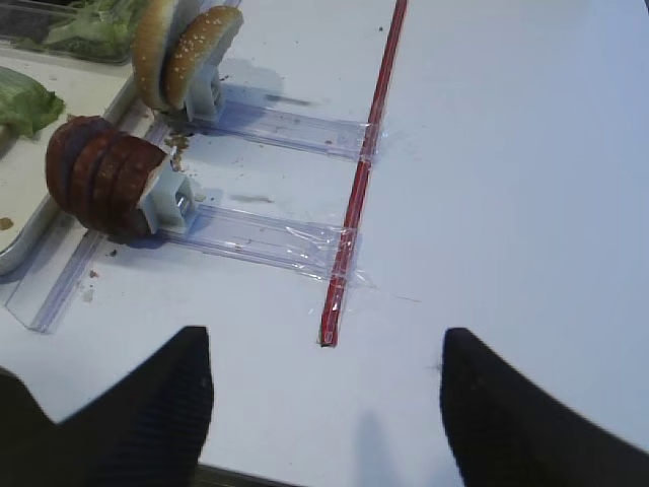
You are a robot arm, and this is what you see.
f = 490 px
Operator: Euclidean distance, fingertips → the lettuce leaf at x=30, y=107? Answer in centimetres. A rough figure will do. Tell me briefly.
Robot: The lettuce leaf at x=30, y=107 is located 36 centimeters from the end effector's fingertips.
